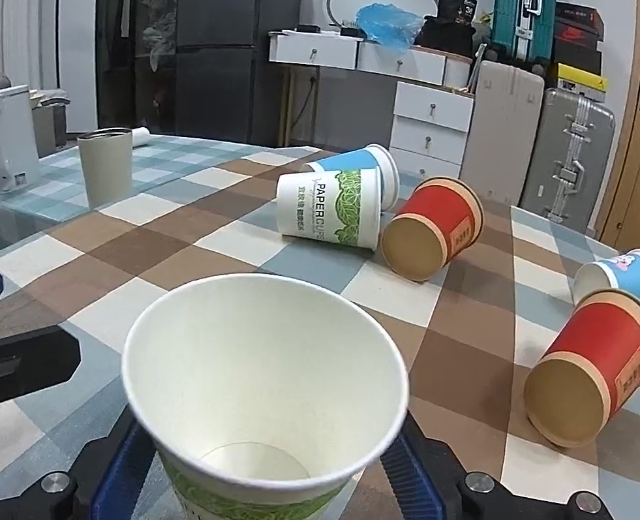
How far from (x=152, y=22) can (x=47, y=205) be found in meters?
2.114

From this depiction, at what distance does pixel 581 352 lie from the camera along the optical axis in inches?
6.83

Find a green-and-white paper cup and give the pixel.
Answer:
(265, 395)

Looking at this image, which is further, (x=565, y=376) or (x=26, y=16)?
(x=26, y=16)

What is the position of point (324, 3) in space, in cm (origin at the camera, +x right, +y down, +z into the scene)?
(8.2, -156.7, 208.4)

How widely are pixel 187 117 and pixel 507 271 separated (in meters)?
2.118

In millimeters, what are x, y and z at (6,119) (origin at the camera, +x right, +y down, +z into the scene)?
(-602, -304, 579)

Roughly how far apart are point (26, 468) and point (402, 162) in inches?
76.25

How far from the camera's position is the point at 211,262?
0.301 m

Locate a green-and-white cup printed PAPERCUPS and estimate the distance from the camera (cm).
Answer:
[330, 206], 32.3 cm

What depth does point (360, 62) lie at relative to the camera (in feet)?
5.703

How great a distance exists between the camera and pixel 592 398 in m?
0.157

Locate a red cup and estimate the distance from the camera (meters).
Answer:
[434,229], 0.296 meters

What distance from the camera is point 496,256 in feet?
1.298

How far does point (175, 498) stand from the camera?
132 mm

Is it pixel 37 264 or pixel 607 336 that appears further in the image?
pixel 37 264

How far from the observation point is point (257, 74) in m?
1.910

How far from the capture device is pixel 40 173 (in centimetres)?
75.3

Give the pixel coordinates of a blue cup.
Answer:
(367, 160)

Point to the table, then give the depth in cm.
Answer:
[66, 258], 28.2 cm

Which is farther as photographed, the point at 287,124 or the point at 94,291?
the point at 287,124

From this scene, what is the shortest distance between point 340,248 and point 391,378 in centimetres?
25.6
